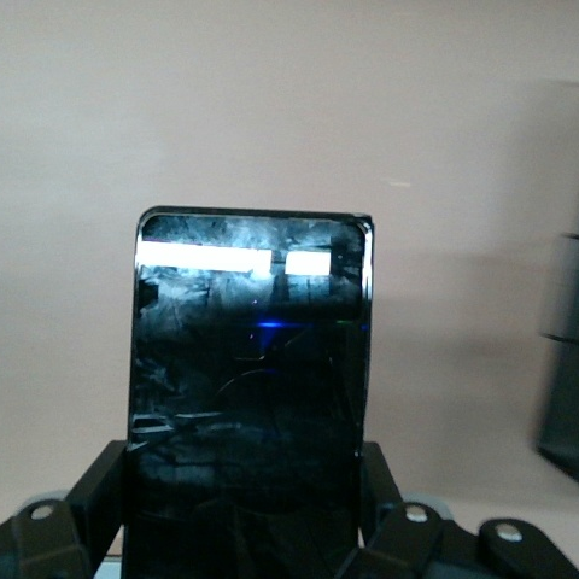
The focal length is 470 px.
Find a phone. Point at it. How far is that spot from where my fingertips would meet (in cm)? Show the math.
Where the fingertips would meet: pixel (247, 461), depth ≈ 16.4 cm
Phone: pixel (252, 300), depth ≈ 13.9 cm
Forward = object depth - fingertip depth = 13.9 - 16.4 = -2.5 cm
Right of the fingertips ≈ 0.3 cm
Down from the fingertips ≈ -5.7 cm
Total distance = sqrt(forward^2 + right^2 + down^2) = sqrt((-2.5)^2 + 0.3^2 + (-5.7)^2) = 6.2 cm
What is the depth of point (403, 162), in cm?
38.6
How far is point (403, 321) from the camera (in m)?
0.398
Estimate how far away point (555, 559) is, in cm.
9.4
